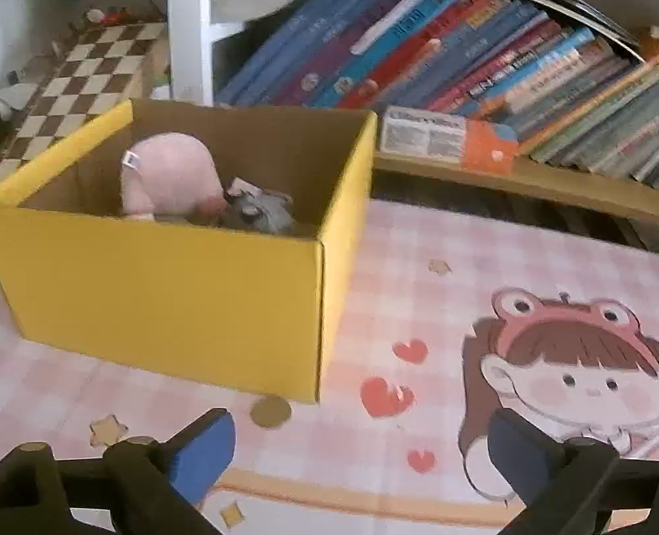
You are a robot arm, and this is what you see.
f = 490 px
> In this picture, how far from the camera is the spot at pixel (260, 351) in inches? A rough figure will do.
11 in.
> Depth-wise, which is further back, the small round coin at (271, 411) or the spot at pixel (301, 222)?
The spot at pixel (301, 222).
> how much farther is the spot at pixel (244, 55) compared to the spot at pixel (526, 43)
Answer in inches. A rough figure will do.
4 in.
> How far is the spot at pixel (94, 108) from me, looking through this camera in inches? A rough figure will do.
19 in.
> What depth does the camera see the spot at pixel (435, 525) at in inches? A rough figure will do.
9 in.
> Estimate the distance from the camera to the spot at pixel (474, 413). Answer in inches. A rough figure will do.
12 in.
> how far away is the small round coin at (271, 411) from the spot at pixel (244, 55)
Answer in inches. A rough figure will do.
18 in.
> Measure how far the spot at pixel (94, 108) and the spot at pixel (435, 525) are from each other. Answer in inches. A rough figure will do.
20 in.
